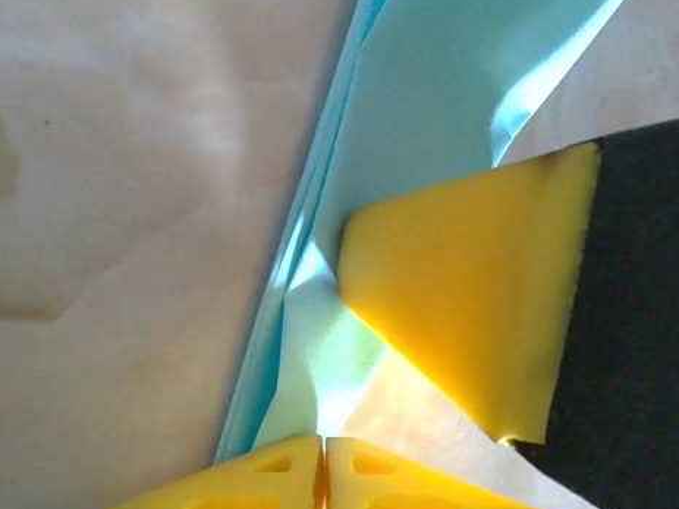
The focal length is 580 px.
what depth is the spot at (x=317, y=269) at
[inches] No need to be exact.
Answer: 3in.
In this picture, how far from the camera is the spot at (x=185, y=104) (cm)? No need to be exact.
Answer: 7cm.
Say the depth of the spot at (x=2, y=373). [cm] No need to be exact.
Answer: 6cm.
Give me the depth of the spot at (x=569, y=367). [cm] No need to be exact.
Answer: 6cm.
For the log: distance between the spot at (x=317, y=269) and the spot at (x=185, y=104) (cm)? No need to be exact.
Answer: 3cm.
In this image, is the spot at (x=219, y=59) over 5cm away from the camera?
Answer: Yes.
